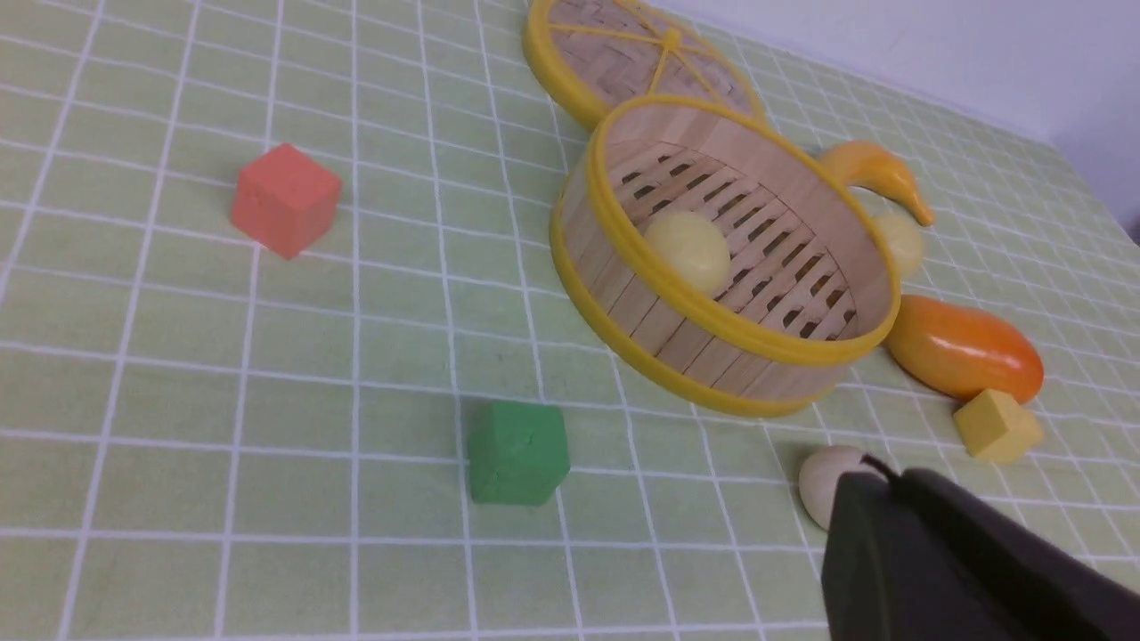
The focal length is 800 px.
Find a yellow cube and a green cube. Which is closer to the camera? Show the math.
Yellow cube: pixel (999, 430), depth ≈ 54.4 cm
Green cube: pixel (517, 434), depth ≈ 35.7 cm
Depths: 35.7 < 54.4
Closer to the camera: green cube
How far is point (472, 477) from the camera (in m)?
0.370
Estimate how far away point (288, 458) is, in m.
0.341
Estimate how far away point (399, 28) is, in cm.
58.0
